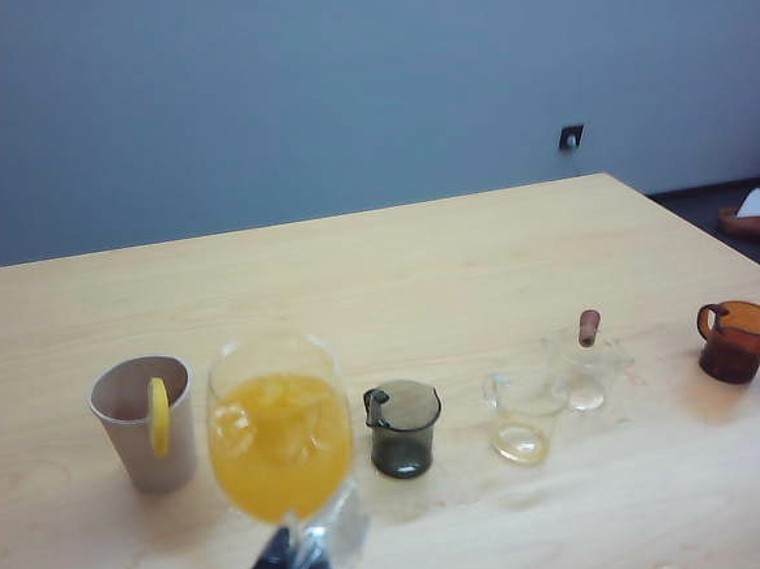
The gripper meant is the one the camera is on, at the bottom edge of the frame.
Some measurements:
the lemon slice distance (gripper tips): 12.7 in
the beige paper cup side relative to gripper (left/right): Left
